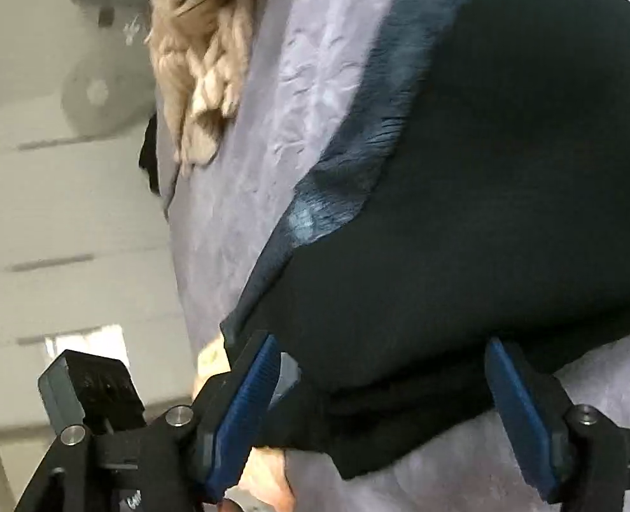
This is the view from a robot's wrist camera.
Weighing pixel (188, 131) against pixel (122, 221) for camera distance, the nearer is pixel (188, 131).
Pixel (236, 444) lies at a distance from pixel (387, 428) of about 6.3 inches.
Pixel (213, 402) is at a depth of 3.6 inches.
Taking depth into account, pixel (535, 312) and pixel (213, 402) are 3.8 inches apart.
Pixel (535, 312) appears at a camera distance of 4.2 inches.
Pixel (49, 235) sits 65.3 inches from the camera.
